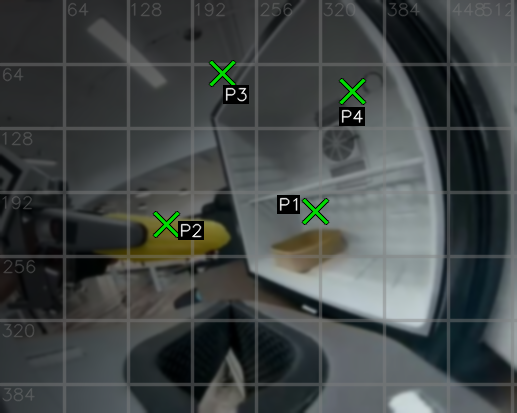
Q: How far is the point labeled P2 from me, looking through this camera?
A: 16.8 cm
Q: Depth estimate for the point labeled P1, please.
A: 48.8 cm
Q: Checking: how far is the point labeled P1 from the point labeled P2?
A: 41.9 cm
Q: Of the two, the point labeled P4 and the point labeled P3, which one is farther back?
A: The point labeled P3
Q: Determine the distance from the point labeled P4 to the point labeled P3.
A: 333.7 cm
